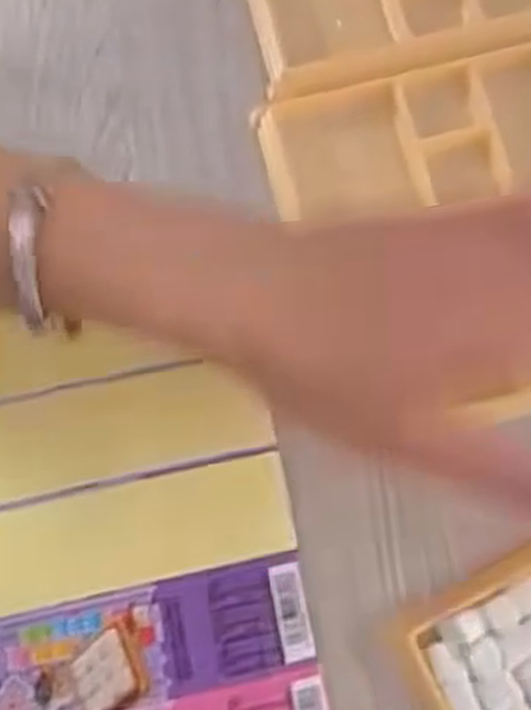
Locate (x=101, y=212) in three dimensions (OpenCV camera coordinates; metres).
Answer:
(-0.050, -0.044, 0.278)

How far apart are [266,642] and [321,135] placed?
0.684 ft

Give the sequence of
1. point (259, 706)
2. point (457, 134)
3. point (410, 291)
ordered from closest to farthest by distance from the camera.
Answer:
point (410, 291), point (259, 706), point (457, 134)

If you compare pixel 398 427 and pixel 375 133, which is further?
pixel 375 133

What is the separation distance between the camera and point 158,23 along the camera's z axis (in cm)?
40.8

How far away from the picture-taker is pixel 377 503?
38.1 cm

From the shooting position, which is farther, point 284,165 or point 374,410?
point 284,165

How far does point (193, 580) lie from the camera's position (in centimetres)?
34.2

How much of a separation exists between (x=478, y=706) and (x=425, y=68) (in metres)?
0.256

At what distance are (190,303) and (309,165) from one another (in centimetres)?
14.8

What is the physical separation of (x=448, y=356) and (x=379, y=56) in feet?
0.581

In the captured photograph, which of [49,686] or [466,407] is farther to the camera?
[49,686]

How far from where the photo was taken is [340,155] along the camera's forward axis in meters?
0.391

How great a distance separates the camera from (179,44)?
0.402m

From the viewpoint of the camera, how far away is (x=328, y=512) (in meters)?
0.381

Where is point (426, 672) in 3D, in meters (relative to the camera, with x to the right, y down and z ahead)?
(0.058, 0.113, 0.329)

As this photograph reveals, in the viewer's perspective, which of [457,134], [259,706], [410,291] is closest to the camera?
[410,291]

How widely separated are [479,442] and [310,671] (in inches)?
4.68

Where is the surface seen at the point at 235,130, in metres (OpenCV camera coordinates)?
(-0.013, -0.100, 0.399)

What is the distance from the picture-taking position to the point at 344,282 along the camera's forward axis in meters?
0.264

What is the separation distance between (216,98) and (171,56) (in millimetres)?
28

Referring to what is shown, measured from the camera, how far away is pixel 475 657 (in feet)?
1.077

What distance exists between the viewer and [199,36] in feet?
1.312
